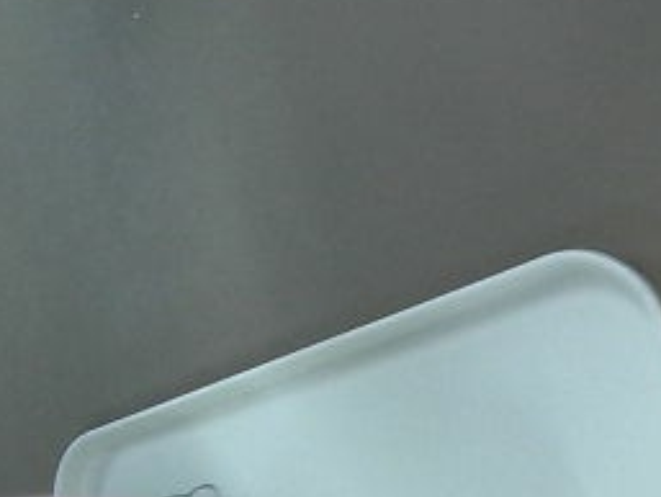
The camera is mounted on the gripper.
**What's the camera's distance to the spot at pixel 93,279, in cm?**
Roughly 54.9 cm

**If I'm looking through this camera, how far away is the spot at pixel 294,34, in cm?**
Roughly 47.7 cm

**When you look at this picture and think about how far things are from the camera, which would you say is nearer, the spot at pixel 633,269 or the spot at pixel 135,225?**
The spot at pixel 633,269

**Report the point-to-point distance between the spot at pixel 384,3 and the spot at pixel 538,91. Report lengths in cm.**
Roughly 7.6 cm

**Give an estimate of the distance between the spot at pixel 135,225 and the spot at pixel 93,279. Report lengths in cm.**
Roughly 3.5 cm

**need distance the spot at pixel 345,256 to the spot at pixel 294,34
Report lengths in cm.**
Roughly 8.9 cm

